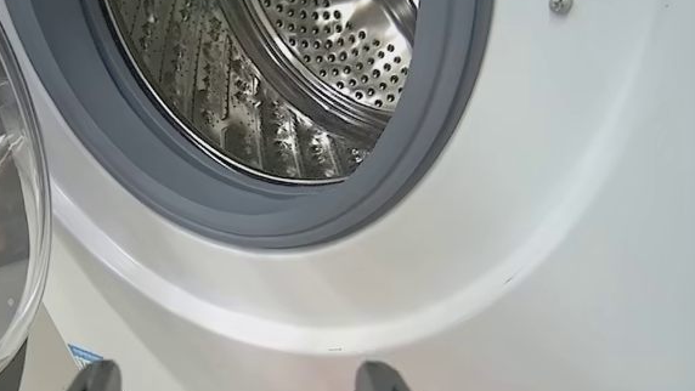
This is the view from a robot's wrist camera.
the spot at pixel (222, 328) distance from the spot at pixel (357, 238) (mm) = 160
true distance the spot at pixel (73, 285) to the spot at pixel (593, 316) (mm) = 462
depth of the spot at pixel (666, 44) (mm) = 262
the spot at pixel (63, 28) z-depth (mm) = 453
